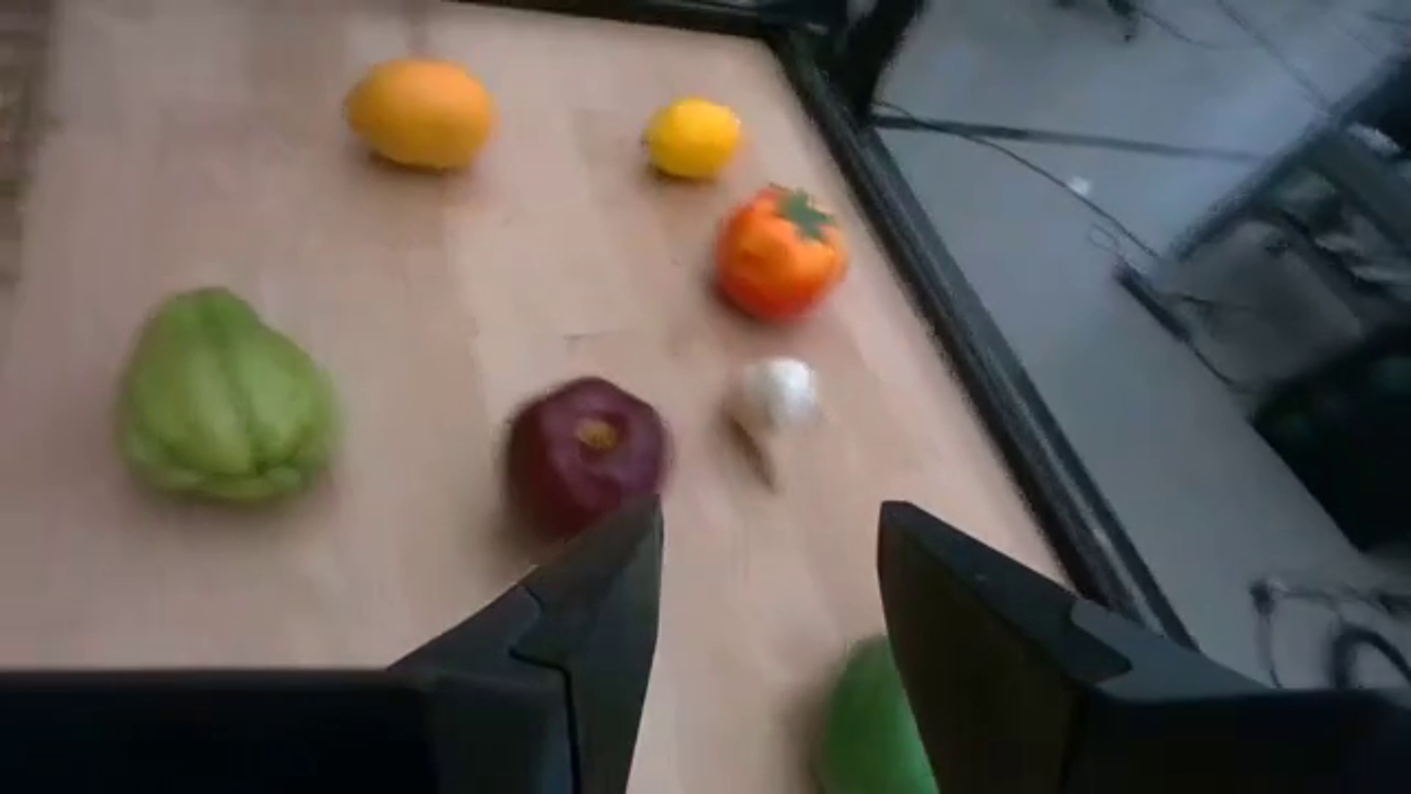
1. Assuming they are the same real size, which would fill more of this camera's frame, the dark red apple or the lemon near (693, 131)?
the dark red apple
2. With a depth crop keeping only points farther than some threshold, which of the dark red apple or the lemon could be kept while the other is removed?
the lemon
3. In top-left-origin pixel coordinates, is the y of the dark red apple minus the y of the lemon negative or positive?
positive
